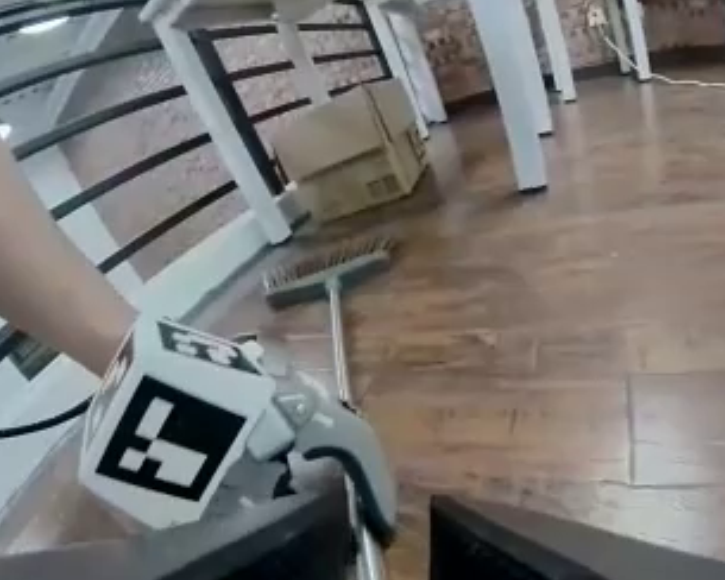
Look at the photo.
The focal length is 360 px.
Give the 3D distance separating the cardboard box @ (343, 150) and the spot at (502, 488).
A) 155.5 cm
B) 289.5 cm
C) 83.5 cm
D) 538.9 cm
C) 83.5 cm
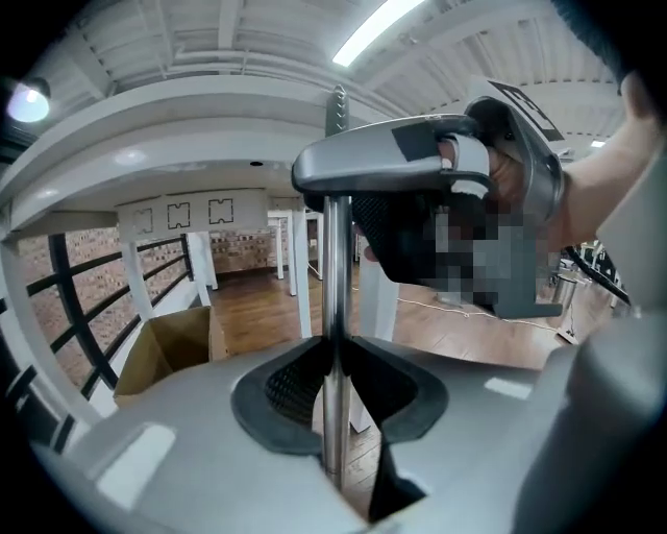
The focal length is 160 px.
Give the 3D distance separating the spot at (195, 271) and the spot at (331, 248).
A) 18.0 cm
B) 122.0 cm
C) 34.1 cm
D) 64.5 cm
B) 122.0 cm
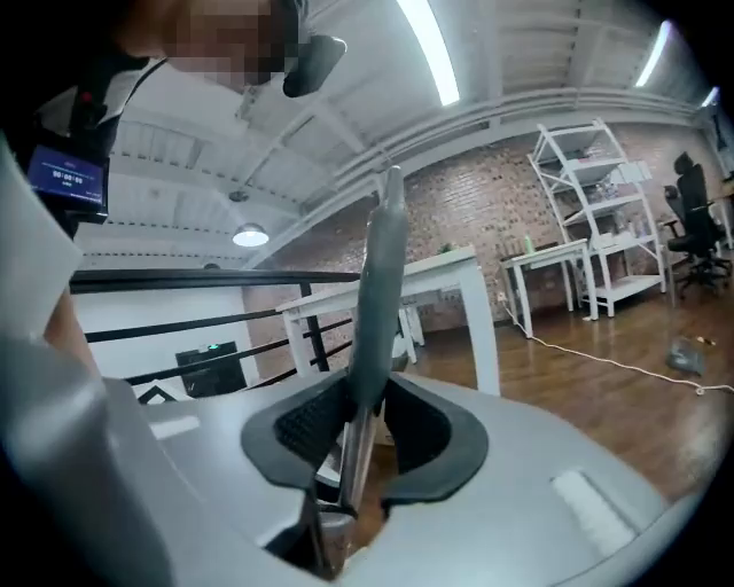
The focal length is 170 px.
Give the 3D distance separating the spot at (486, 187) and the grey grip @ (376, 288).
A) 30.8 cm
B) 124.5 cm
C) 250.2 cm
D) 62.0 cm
C) 250.2 cm
